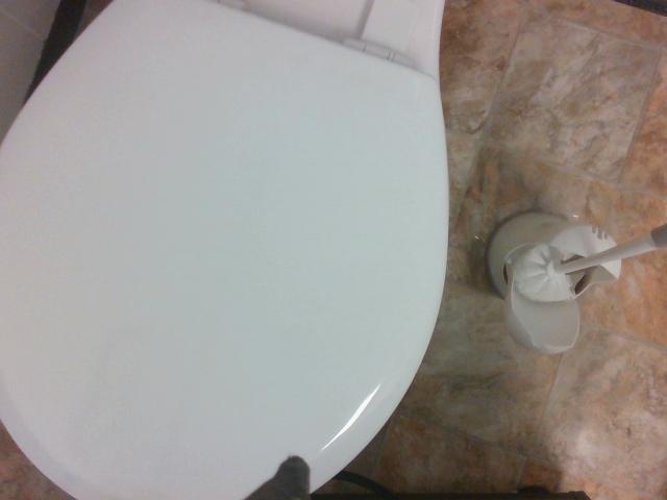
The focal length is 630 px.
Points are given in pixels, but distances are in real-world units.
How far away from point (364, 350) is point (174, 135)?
0.718 ft

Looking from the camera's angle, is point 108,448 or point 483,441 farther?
point 483,441

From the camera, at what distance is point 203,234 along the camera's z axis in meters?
0.482

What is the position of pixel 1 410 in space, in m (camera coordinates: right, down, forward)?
(-0.247, 0.124, 0.473)

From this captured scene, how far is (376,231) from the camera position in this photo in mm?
484

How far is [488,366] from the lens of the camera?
1.186 meters

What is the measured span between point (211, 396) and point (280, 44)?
27.5 cm

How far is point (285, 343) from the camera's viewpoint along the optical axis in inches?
18.63

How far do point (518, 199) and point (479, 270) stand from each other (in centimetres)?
15.0

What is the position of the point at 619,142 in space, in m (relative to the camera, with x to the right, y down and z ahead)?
(0.527, -0.189, 1.181)

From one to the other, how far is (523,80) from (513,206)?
9.30 inches

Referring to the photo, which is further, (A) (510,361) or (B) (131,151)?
(A) (510,361)

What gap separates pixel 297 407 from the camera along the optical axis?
18.47 inches

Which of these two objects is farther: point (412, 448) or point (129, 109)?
point (412, 448)

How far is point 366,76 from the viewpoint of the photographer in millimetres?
498

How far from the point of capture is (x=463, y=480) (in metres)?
1.176

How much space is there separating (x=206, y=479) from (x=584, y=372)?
2.981 ft

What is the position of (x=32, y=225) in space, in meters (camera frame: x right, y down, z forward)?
(-0.230, -0.014, 0.485)

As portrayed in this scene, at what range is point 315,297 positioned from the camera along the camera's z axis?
18.76 inches

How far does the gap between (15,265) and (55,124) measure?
0.367 ft

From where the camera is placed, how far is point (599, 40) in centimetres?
119.0
